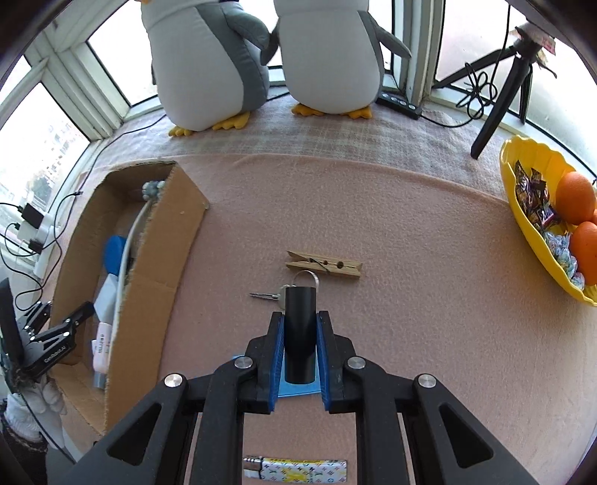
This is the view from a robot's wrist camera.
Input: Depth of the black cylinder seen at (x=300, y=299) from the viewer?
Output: about 4.5 inches
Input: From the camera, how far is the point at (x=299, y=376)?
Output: about 4.2 inches
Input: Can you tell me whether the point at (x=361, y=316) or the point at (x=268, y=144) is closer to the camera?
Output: the point at (x=361, y=316)
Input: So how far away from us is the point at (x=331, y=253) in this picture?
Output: about 7.4 inches
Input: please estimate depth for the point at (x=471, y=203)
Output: about 7.2 inches
